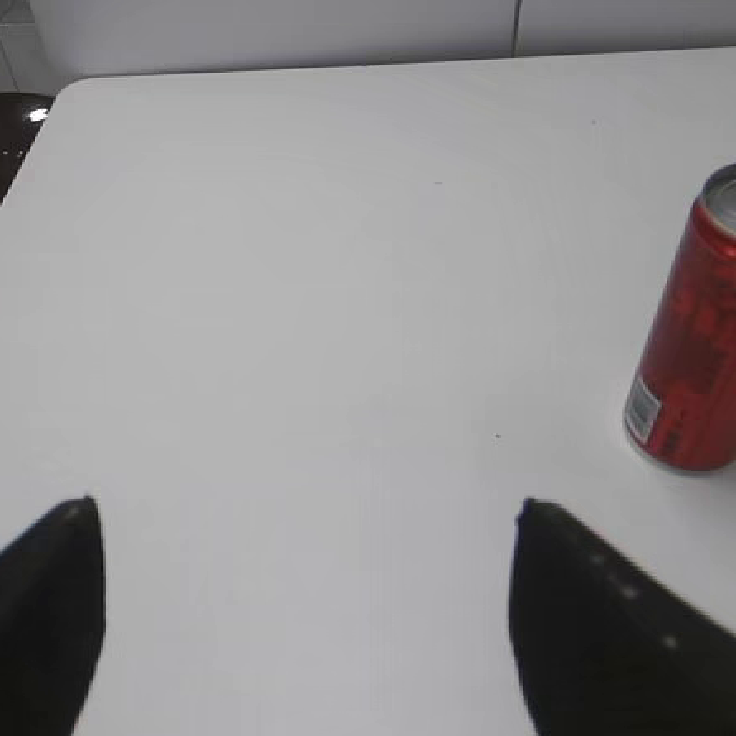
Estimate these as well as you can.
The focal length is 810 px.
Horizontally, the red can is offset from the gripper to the right.
